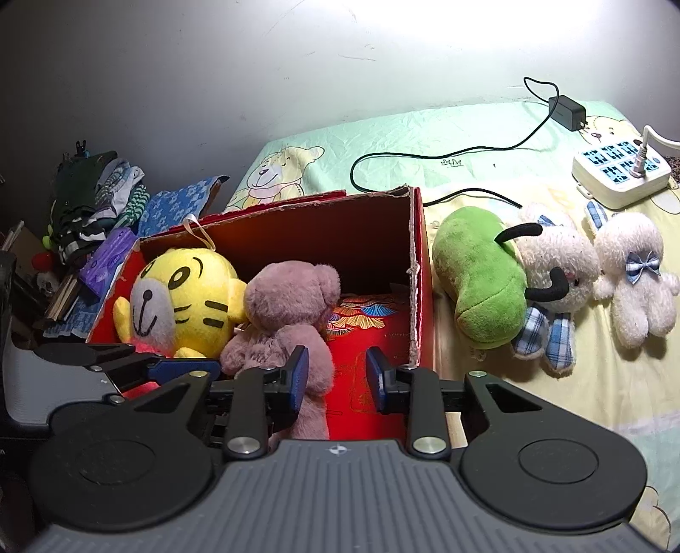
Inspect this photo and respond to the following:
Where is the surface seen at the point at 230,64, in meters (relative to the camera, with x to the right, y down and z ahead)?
(-0.226, -0.438, 0.525)

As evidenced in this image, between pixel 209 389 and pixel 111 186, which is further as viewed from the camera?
pixel 111 186

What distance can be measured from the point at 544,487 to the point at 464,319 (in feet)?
0.589

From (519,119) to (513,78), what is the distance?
104mm

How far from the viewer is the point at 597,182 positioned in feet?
0.932

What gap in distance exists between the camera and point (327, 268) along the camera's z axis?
0.230 metres

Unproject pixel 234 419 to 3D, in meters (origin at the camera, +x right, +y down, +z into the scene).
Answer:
(-0.025, 0.033, 0.066)

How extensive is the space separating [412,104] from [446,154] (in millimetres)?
195

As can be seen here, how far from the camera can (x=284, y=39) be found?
0.477 metres

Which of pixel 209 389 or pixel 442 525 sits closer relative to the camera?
pixel 442 525

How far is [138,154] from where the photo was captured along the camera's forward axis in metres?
0.736

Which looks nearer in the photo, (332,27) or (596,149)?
(596,149)

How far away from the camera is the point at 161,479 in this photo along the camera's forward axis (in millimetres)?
41

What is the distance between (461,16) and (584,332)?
1.748 ft

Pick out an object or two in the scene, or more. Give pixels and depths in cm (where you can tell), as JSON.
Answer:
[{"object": "black charger", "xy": [565, 113], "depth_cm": 38.1}, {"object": "blue bow", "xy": [637, 272]}, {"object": "power strip", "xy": [621, 169]}, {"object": "green plush", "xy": [484, 281], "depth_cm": 21.1}]

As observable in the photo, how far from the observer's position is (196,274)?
0.226 m

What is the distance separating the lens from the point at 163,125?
0.658 m

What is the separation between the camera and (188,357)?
0.675ft
